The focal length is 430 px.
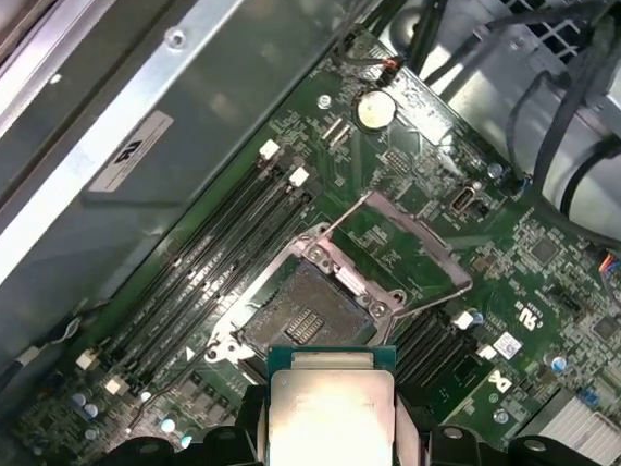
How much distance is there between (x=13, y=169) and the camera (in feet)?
0.287

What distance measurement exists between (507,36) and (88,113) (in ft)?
0.795

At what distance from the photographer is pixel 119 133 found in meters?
0.089

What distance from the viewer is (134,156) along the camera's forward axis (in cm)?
13.1

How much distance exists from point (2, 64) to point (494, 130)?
29.5 cm

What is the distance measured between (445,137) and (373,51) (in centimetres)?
6.1

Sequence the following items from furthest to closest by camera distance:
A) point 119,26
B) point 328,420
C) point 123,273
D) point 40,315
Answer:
point 123,273 > point 40,315 > point 328,420 > point 119,26

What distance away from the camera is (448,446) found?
0.342 feet

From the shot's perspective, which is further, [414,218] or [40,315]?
[414,218]

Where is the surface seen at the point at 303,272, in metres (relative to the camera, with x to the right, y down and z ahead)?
(-0.004, 0.022, 0.239)

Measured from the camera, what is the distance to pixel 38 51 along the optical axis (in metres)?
0.256

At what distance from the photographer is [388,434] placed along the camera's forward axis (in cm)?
14.9

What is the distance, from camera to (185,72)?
0.089m

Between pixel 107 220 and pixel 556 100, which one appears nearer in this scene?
pixel 107 220

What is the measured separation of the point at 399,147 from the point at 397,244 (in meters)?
0.054

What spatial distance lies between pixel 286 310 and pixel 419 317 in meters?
0.075

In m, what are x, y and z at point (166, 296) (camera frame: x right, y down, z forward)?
(-0.080, 0.036, 0.240)

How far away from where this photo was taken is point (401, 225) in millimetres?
243

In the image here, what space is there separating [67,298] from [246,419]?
116 mm

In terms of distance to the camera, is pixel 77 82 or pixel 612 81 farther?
pixel 612 81

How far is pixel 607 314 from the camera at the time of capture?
24.9 centimetres

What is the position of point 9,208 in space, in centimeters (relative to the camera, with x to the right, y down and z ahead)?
(-6.3, -0.5, 8.9)

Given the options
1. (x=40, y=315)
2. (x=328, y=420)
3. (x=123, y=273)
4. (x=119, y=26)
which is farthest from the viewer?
(x=123, y=273)
